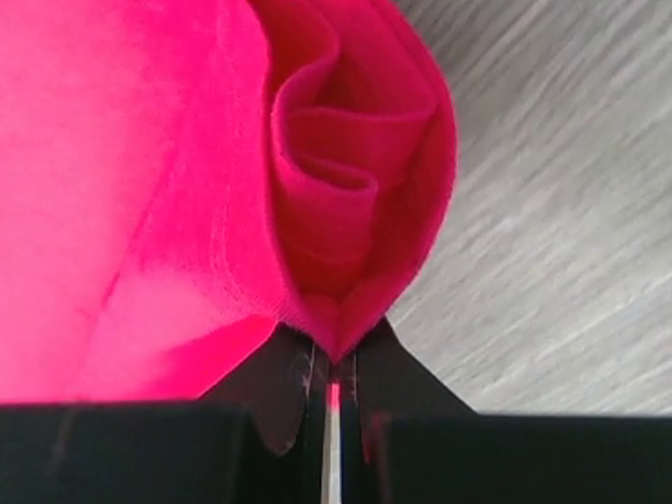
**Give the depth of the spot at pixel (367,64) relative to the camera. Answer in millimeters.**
160 mm

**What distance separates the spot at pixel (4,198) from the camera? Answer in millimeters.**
252 mm

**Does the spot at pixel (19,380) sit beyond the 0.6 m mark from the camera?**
No

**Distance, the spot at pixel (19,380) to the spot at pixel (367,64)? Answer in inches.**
10.1 in

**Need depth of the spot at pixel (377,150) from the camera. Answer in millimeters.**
157 mm

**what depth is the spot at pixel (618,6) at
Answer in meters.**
0.137 m

